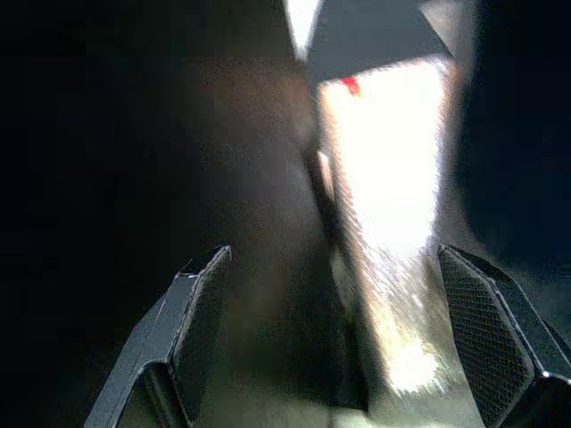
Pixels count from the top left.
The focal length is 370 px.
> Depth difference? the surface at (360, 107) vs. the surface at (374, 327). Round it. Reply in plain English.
Looks like 16 cm.
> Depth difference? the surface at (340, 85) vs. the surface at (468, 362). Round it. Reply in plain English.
Looks like 40 cm.
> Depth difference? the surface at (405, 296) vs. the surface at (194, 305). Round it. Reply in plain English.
Looks like 24 cm.
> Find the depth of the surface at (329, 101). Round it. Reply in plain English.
49 cm from the camera.
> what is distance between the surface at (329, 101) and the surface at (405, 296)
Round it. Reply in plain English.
Straight line: 28 cm.
